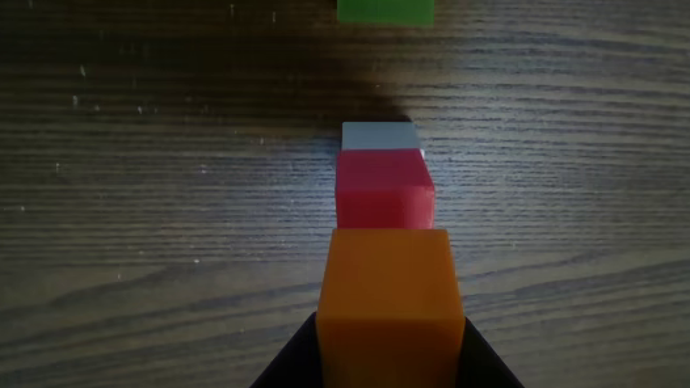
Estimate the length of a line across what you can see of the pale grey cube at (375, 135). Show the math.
True span: about 2.5 cm
Edges: (343, 134), (418, 138)
Apparent span = sqrt((418 - 343)^2 + (138 - 134)^2) = 75 px
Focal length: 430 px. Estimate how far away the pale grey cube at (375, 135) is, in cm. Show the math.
Distance = focal length * true span / apparent span = 430 * 2.5 / 75 = 14.3 cm
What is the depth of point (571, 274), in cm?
19.3
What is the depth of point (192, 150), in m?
0.153
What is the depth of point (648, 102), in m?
0.159
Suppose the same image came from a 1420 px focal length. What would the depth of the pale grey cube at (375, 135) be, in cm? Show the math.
Distance = focal length * true span / apparent span = 1420 * 2.5 / 75 = 47.3 cm
